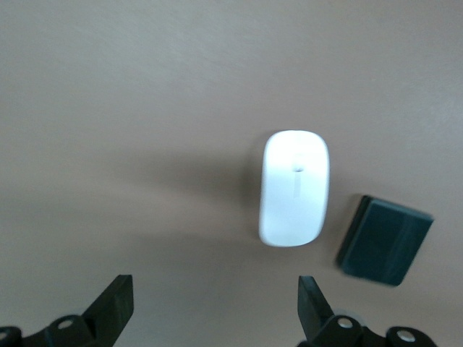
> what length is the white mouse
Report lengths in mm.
101
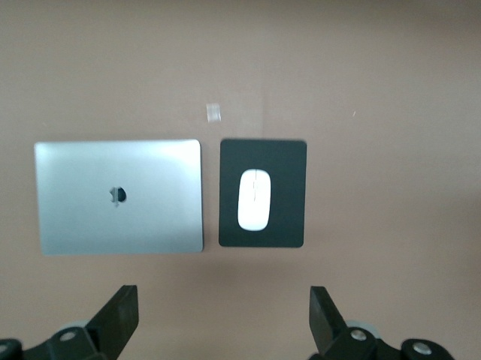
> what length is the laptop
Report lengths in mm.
307
